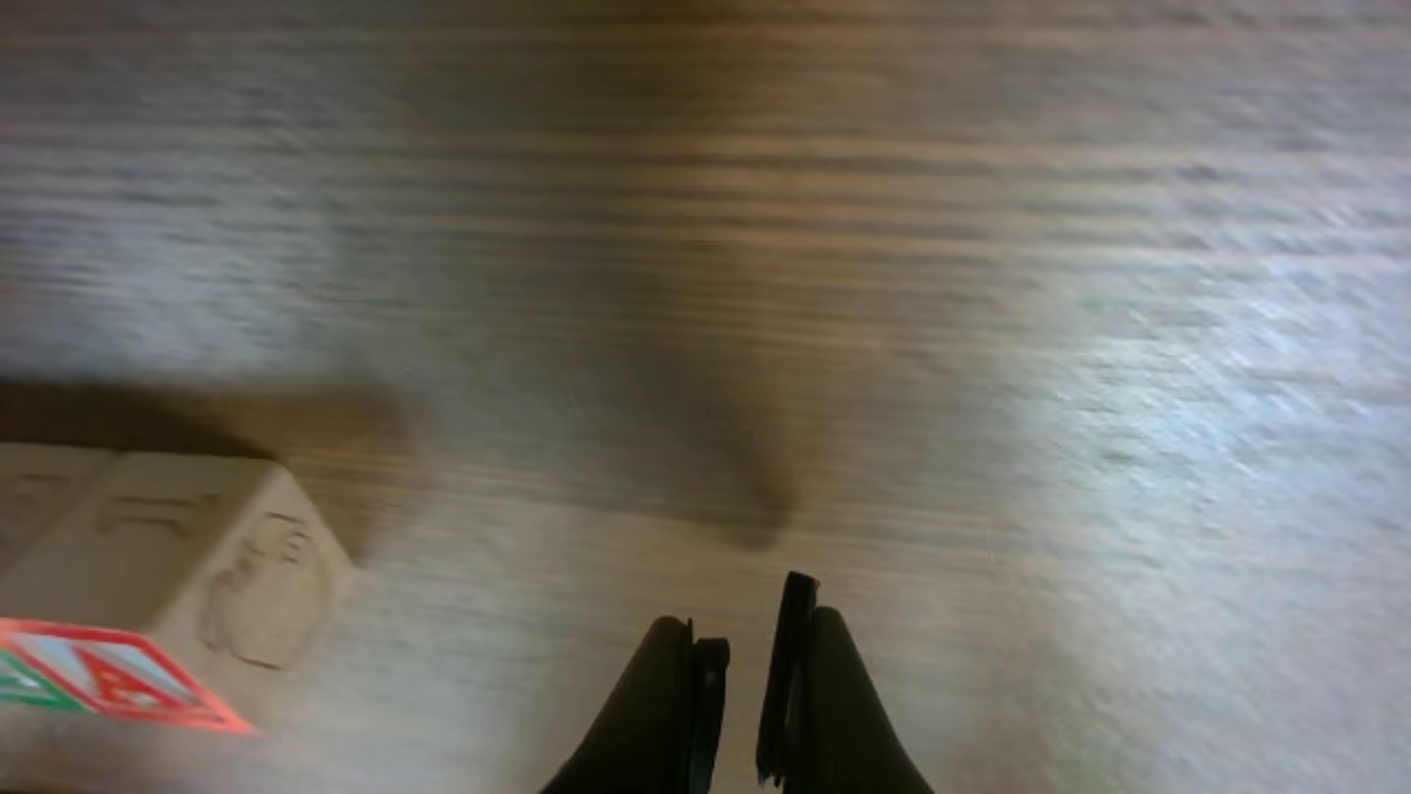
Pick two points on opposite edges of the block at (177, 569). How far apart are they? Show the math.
Physical span ≈ 4.0 cm
Opposite edges: (156, 719), (193, 457)
Span in the image = √((193 − 156)² + (719 − 457)²) = 265 px
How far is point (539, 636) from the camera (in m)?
0.137
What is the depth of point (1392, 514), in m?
0.082
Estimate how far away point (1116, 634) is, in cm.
10.6
